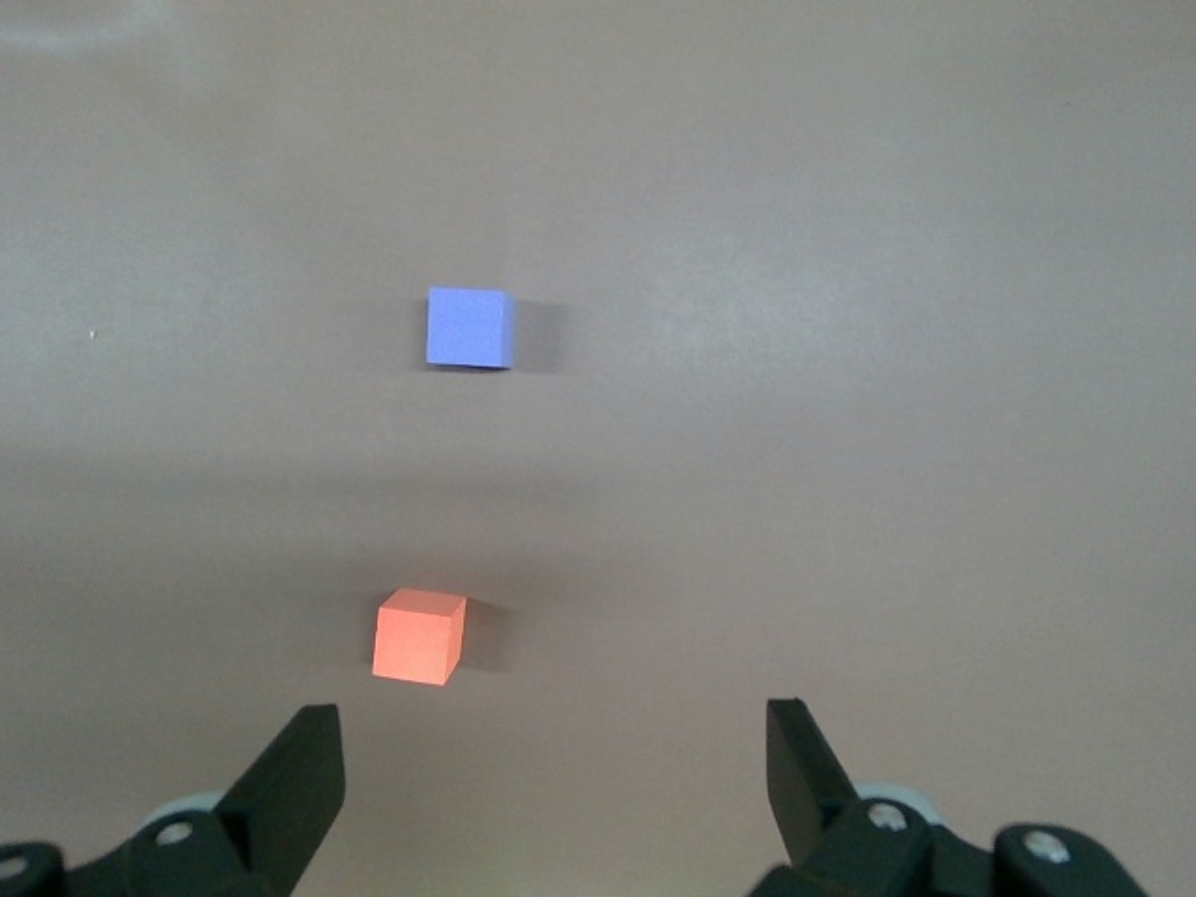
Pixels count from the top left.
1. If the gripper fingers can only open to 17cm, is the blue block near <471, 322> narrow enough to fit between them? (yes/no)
yes
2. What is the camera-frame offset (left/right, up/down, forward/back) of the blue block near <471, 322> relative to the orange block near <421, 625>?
right: 4.8cm, up: 24.8cm and back: 3.3cm
